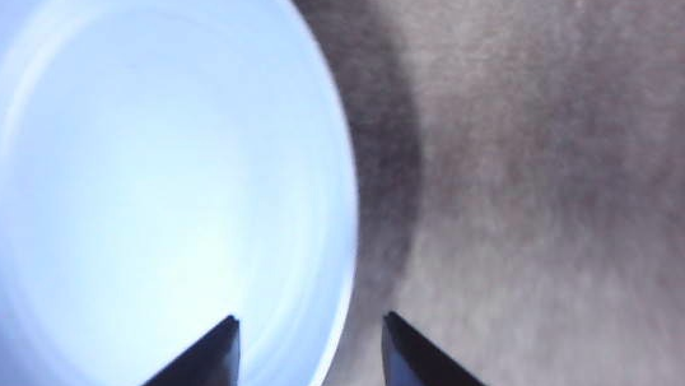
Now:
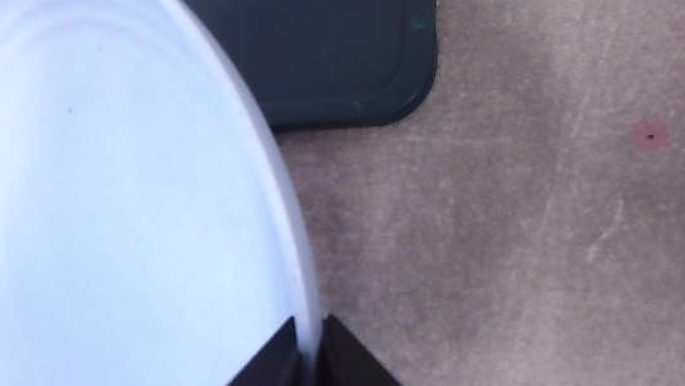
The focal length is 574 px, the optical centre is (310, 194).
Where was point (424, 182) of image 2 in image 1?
out of view
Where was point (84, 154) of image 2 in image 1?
out of view
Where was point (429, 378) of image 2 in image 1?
[517, 256]
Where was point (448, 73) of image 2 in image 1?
out of view
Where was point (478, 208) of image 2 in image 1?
[625, 17]
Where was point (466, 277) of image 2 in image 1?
[591, 121]
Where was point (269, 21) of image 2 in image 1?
out of view
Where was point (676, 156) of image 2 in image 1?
out of view
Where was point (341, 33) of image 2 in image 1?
out of view
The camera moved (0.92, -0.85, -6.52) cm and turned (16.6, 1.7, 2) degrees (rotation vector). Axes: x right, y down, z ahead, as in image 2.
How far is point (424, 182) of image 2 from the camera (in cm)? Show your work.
In image 1: out of view, so can't triangulate
Estimated depth ≈ 22.9 cm
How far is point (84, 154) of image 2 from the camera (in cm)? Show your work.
In image 1: out of view, so can't triangulate
Estimated depth ≈ 17.6 cm
